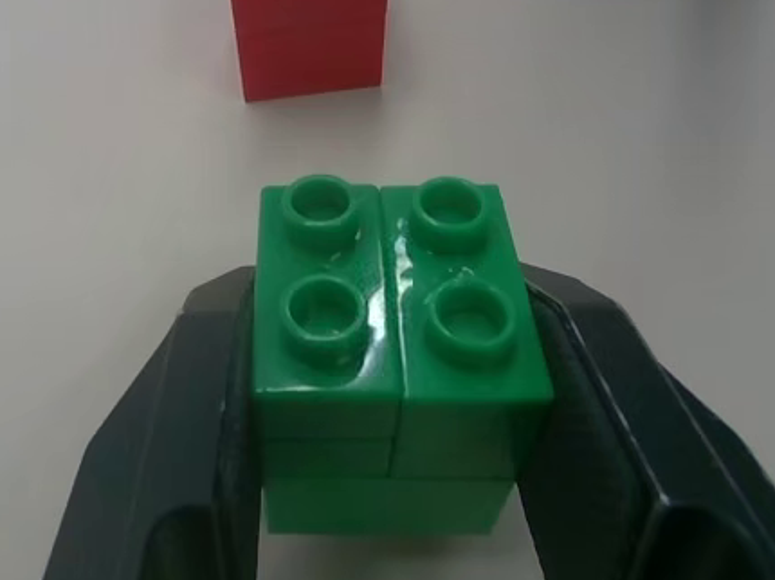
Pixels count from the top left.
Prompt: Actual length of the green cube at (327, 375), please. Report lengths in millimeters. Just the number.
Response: 30

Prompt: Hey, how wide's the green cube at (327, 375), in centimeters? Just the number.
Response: 1.4

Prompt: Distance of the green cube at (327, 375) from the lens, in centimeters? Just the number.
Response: 7.2

